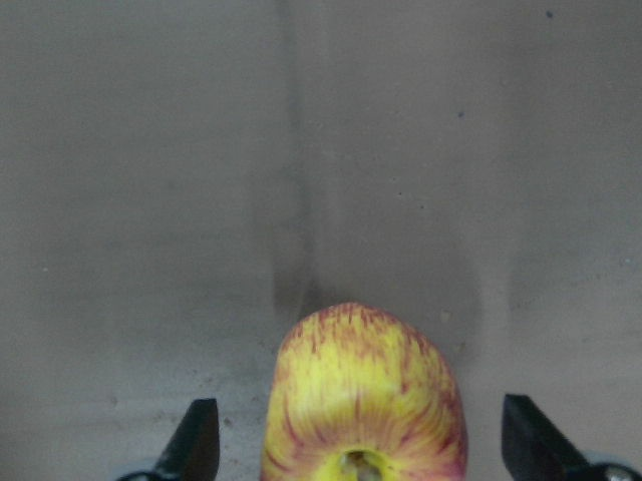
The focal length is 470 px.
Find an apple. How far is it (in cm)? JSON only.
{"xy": [364, 408], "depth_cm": 12.1}
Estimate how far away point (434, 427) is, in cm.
12.4
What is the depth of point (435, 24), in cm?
17.0
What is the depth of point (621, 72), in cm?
17.1
